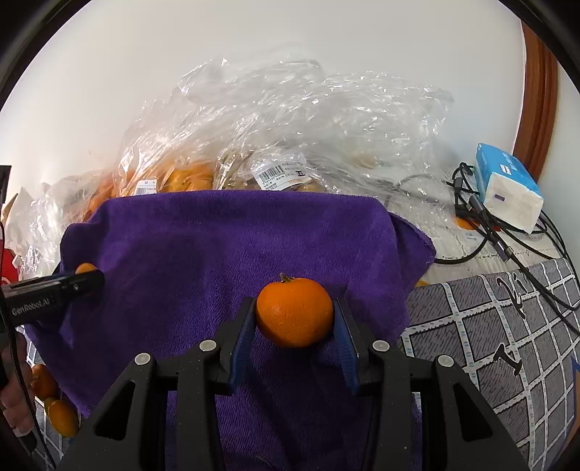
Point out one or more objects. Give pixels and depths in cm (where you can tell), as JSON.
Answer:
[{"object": "grey checked mat", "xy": [508, 363]}, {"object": "round mandarin", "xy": [294, 312], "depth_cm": 9.6}]

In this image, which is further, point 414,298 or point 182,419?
point 414,298

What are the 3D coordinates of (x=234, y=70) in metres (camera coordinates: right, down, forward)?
(-0.079, -0.232, 0.218)

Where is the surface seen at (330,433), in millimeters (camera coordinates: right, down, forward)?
(18, 97, 85)

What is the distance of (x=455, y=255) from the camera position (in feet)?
0.53

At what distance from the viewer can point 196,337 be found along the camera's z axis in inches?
5.13

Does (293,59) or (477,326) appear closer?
(477,326)

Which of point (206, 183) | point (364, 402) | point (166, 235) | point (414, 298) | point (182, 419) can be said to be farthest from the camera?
point (206, 183)

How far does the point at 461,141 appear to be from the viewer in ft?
0.88

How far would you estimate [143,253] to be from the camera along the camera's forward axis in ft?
0.61

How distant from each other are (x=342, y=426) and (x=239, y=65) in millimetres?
371

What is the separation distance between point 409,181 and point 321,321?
0.20m

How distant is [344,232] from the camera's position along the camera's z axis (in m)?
0.17

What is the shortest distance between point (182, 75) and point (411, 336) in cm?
39.8

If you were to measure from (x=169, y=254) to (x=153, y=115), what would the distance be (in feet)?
0.66

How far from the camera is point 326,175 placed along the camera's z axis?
0.660 ft

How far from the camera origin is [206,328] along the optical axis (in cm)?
13.5

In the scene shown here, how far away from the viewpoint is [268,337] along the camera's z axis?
0.10 metres
